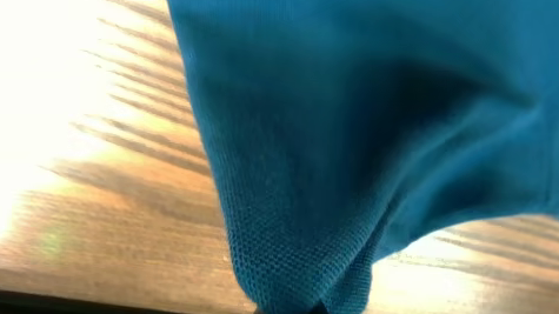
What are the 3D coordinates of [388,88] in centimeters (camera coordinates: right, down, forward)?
(4.8, -3.0, 16.6)

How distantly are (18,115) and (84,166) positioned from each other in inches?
1.28

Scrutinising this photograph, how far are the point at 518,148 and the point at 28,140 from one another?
23.0 cm

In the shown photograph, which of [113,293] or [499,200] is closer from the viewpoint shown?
[499,200]

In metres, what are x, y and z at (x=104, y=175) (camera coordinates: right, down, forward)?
(-0.082, 0.009, 0.181)

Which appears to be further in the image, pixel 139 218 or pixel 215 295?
pixel 215 295

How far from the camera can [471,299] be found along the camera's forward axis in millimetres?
264

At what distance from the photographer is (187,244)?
8.27 inches

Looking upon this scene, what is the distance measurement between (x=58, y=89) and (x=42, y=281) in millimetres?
125

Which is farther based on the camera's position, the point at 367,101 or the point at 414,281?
the point at 414,281

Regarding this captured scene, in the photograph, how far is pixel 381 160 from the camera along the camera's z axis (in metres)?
0.167

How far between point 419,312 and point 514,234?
3.46 inches

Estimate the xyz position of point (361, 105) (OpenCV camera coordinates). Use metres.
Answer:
(0.036, -0.022, 0.166)

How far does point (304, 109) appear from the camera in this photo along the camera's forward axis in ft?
0.530

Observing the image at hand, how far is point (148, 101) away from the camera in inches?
6.38

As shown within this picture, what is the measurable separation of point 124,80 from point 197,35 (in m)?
0.036

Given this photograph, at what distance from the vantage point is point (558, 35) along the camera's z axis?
162 mm

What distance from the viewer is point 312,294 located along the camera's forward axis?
8.2cm

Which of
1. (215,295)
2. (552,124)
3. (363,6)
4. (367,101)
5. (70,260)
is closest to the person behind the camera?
(363,6)

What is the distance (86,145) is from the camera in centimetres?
17.1

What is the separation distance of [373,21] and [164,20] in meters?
0.080

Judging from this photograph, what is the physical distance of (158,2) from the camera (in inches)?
5.54

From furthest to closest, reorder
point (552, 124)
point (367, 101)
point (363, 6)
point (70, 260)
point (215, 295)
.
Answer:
1. point (215, 295)
2. point (70, 260)
3. point (552, 124)
4. point (367, 101)
5. point (363, 6)
